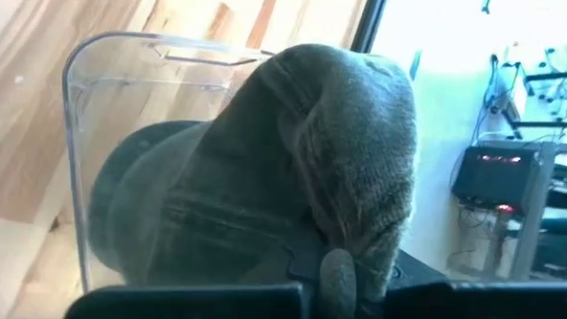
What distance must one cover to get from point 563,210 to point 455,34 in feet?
5.54

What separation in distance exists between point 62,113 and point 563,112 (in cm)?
427.0

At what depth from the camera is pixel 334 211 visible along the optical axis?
0.266ft

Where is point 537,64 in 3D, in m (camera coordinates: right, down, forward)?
(2.876, -1.073, 3.377)

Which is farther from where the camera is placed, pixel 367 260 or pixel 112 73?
pixel 112 73

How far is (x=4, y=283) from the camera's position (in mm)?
224

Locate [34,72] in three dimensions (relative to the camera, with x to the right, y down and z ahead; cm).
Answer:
(-17.7, -6.2, 22.7)

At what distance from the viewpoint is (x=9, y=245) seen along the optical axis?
22.4 centimetres

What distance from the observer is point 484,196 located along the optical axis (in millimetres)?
2586

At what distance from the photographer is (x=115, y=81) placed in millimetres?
258

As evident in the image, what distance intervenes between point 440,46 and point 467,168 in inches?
45.12

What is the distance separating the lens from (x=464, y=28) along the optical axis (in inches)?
100.90

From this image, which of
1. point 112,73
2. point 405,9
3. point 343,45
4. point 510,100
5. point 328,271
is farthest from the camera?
point 510,100

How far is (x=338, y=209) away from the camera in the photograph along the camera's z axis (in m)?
0.08

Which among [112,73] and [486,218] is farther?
[486,218]

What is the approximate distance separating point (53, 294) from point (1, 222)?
6.5cm

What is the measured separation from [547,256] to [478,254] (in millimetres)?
581

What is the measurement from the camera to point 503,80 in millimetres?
3091

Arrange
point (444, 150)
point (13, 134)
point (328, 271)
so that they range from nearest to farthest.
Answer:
point (328, 271) < point (13, 134) < point (444, 150)

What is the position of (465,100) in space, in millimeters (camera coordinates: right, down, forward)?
(1621, -527, 2686)

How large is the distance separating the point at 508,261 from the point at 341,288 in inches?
133.74

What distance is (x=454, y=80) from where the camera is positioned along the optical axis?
8.269ft

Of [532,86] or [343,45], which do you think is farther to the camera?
[532,86]
